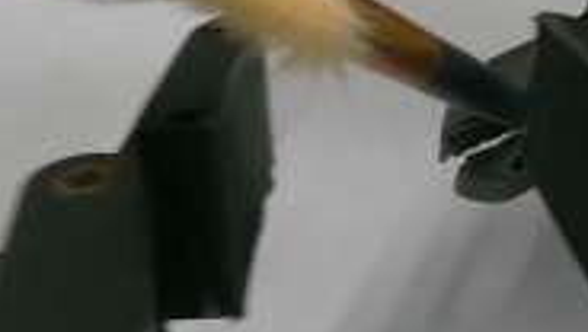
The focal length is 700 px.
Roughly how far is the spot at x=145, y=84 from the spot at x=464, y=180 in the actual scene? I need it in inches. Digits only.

4.7

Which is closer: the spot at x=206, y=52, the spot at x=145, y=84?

spot at x=206, y=52

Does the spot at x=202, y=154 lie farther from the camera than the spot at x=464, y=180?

No.

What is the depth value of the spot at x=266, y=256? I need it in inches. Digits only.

8.6

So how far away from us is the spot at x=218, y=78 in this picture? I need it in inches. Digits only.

3.6

